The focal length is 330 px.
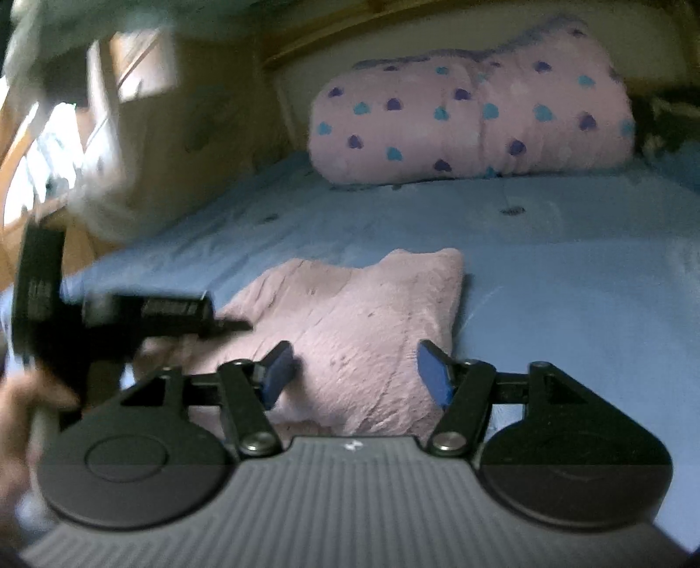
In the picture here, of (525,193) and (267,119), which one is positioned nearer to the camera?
(525,193)

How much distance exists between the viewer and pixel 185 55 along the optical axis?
0.931m

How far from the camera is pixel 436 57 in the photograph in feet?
2.338

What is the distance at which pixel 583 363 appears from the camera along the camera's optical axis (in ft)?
0.621

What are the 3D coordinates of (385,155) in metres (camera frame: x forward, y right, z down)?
(0.768, 0.073, -0.283)

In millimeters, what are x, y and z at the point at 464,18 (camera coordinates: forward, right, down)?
(918, 416, -970)

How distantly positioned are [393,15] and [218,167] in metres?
0.938

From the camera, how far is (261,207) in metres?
0.995

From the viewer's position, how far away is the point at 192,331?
0.613ft

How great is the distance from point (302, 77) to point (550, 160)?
1257 millimetres

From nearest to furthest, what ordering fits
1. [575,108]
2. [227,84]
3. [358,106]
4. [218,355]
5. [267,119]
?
[218,355]
[575,108]
[358,106]
[227,84]
[267,119]

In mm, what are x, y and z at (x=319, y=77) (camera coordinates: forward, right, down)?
(1345, -175, -915)

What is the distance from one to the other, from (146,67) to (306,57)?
2.468 feet

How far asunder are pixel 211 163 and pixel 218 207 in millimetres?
200

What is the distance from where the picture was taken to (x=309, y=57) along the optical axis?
1298 millimetres

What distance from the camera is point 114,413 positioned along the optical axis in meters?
0.054

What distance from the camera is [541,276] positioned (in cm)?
29.9

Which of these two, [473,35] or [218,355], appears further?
[473,35]

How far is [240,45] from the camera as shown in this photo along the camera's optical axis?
1.157 metres

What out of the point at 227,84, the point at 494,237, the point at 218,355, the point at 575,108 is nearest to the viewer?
the point at 218,355

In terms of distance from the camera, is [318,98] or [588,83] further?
[318,98]

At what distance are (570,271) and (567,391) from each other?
0.280m

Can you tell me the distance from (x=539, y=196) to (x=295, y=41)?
1.347 metres
